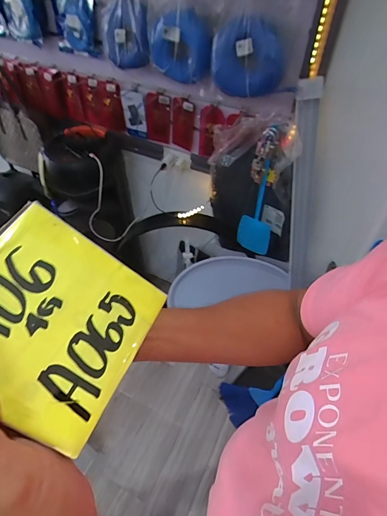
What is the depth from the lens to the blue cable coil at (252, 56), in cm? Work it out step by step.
Opposite edges: (246, 15), (246, 98)
Physical size across the view ≈ 20.7 cm
Apparent size = 98 - 15 = 83 px
Focal length ≈ 320 px
Distance from the camera = focal length × physical size / apparent size = 320 × 20.7 / 83 = 79.8 cm
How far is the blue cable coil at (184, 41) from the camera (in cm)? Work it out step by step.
Opposite edges: (182, 9), (182, 83)
Physical size across the view ≈ 19.0 cm
Apparent size = 83 - 9 = 74 px
Distance from the camera = focal length × physical size / apparent size = 320 × 19.0 / 74 = 82.2 cm
